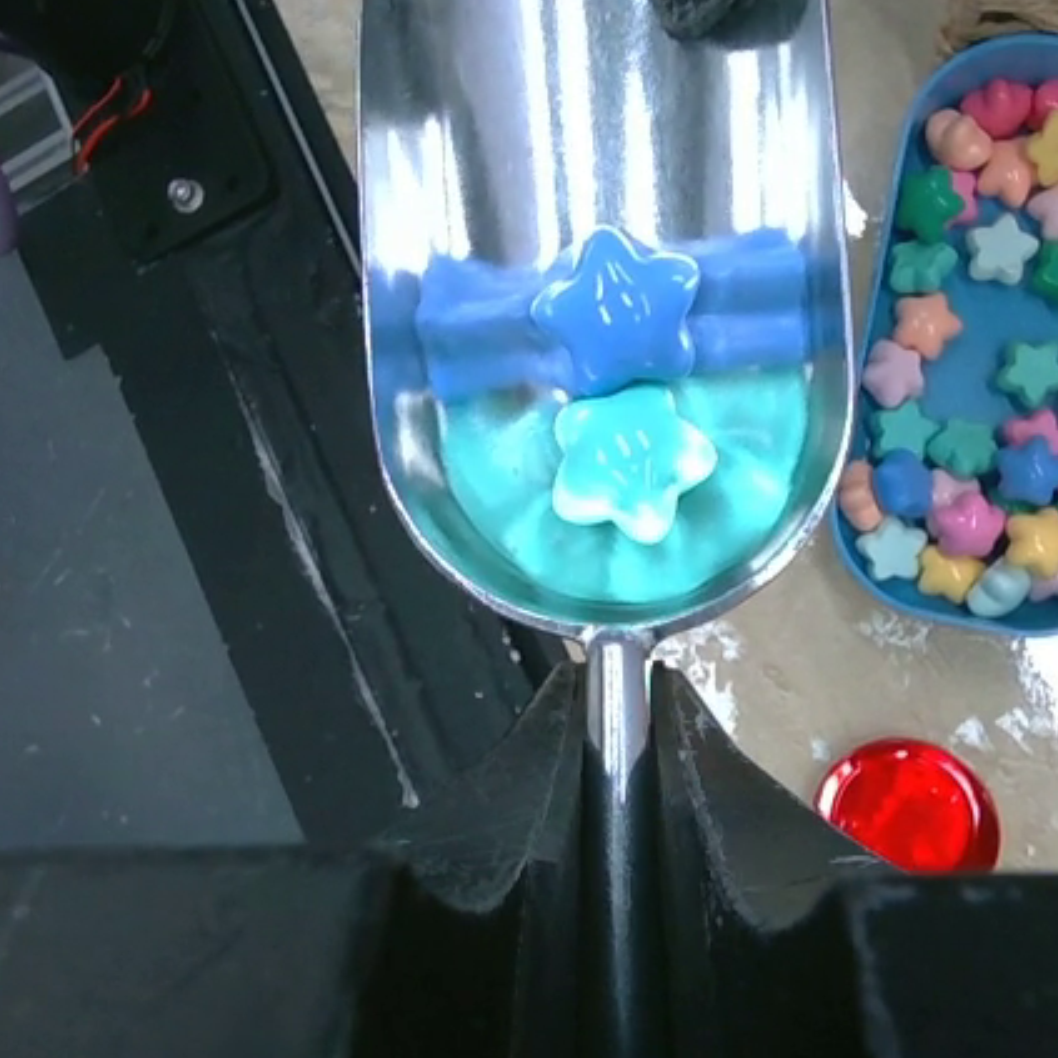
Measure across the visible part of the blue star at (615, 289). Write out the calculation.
True span ~ 1.9 cm
Edge pixels: (615, 228), (615, 391)
Span in the image = 391 - 228 = 163 px
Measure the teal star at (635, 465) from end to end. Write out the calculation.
True span ~ 1.9 cm
Edge pixels: (559, 465), (714, 465)
Span in the image = 714 - 559 = 155 px
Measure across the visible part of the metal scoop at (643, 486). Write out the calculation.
True span ~ 5.2 cm
Edge pixels: (396, 502), (833, 475)
Span in the image = sqrt((833 - 396)**2 + (502 - 475)**2) = 438 px
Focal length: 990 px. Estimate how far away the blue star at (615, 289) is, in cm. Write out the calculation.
Distance from the camera = focal length * true span / span in the image = 990 * 1.9 / 163 = 11.5 cm
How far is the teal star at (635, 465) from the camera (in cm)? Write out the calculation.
Distance from the camera = focal length * true span / span in the image = 990 * 1.9 / 155 = 12.1 cm
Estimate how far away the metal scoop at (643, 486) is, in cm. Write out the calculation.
Distance from the camera = focal length * true span / span in the image = 990 * 5.2 / 438 = 11.8 cm
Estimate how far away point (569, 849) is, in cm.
9.0
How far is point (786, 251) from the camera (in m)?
0.120
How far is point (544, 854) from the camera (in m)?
0.083
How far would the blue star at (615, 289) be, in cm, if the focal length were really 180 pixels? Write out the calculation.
Distance from the camera = focal length * true span / span in the image = 180 * 1.9 / 163 = 2.1 cm
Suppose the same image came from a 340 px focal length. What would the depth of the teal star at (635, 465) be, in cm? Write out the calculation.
Distance from the camera = focal length * true span / span in the image = 340 * 1.9 / 155 = 4.2 cm
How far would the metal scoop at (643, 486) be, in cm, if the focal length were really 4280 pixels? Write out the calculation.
Distance from the camera = focal length * true span / span in the image = 4280 * 5.2 / 438 = 50.8 cm
